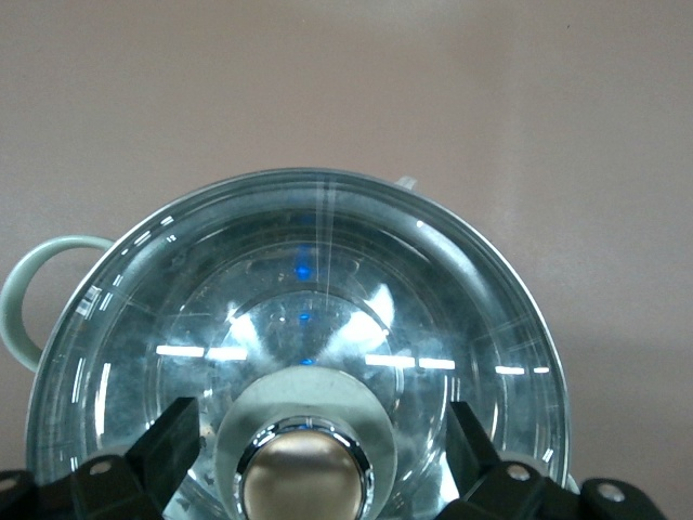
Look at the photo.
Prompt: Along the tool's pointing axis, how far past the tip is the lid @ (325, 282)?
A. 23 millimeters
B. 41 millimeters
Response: B

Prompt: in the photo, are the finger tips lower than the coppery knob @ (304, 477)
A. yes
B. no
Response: B

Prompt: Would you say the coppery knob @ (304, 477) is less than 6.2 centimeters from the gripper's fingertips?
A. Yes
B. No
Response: A

